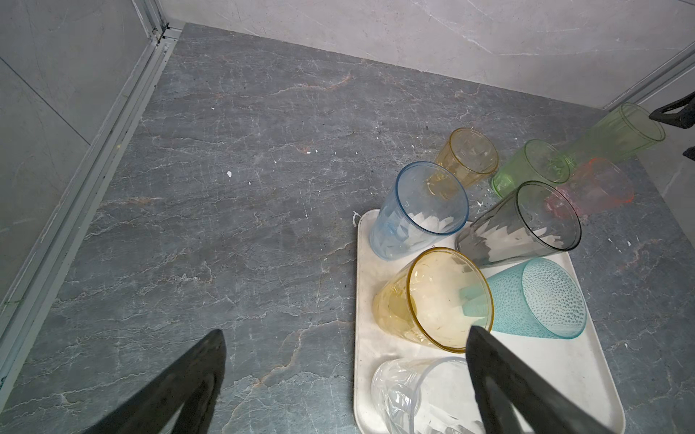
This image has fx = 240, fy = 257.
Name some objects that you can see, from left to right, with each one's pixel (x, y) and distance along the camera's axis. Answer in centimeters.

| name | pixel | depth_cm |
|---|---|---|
| clear plastic cup | [398, 322] | 23.9 |
| clear plastic cup | [467, 153] | 38.9 |
| clear plastic cup | [497, 248] | 31.7 |
| teal textured cup | [537, 297] | 26.1 |
| green transparent cup | [538, 160] | 41.8 |
| white tray | [577, 367] | 35.6 |
| clear plastic cup | [598, 185] | 40.3 |
| clear plastic cup | [628, 130] | 41.7 |

